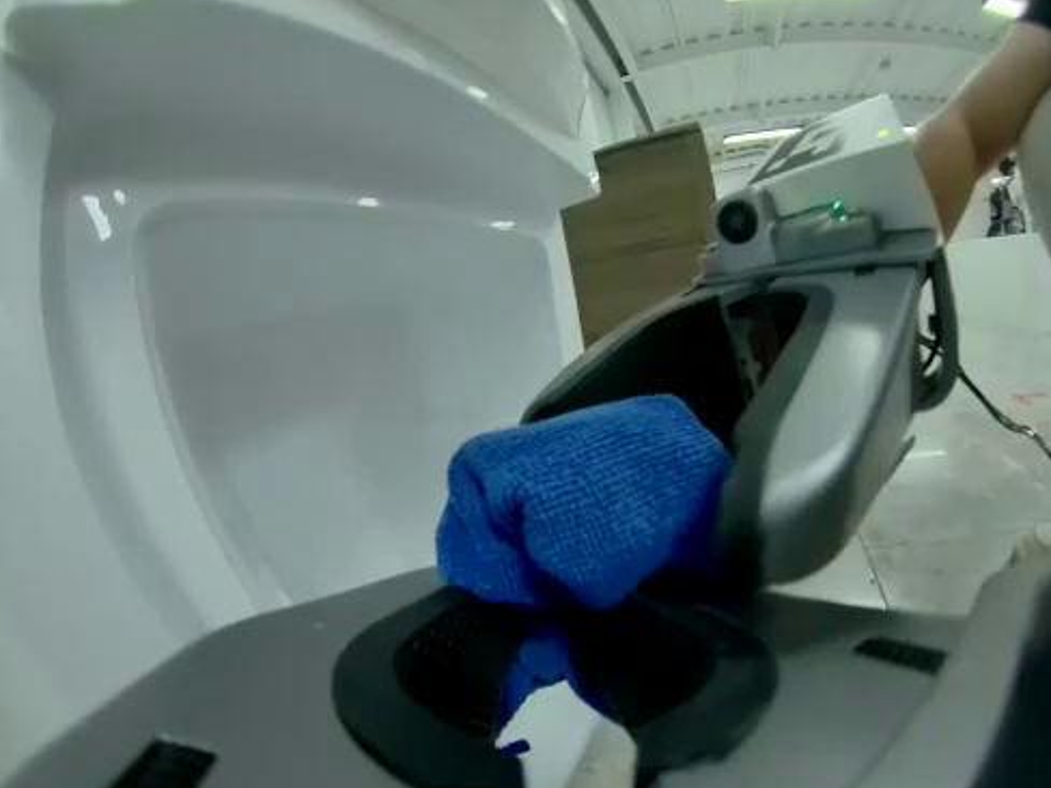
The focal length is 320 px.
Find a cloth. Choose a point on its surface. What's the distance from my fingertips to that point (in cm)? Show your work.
Where the fingertips would meet: at (560, 542), depth ≈ 11.0 cm
Cloth: at (569, 509), depth ≈ 7.1 cm
Ahead = object depth - fingertip depth = 7.1 - 11.0 = -3.9 cm
Right of the fingertips ≈ -0.1 cm
Down from the fingertips ≈ -2.7 cm
Total distance = sqrt(ahead^2 + right^2 + down^2) = sqrt((-3.9)^2 + (-0.1)^2 + (-2.7)^2) = 4.7 cm
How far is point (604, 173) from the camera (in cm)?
79.8
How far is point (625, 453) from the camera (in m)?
0.077
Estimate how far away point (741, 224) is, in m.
0.110
